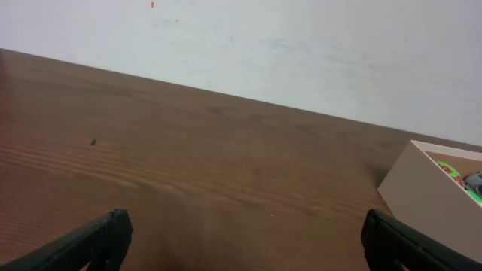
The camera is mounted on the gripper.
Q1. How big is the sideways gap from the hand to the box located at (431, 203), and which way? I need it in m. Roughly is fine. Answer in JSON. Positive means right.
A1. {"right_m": 0.24}

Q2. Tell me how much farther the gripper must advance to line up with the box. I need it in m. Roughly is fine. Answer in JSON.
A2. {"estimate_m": 0.17}

